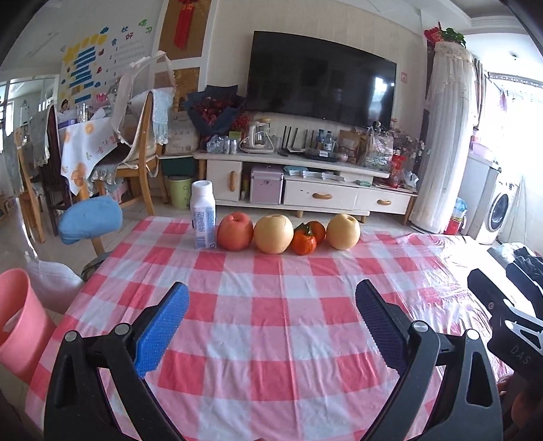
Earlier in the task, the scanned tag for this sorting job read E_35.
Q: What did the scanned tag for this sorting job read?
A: The tag read E_35.
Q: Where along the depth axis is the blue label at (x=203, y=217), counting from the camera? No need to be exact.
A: 385 millimeters
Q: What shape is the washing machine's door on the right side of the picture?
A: The door is round.
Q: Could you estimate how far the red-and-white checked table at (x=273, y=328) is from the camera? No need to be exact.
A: 271 millimeters
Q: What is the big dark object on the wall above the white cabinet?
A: It is a television.
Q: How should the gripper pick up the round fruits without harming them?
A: Close the jaws slowly around the middle and use only a light squeeze so they don't bruise.
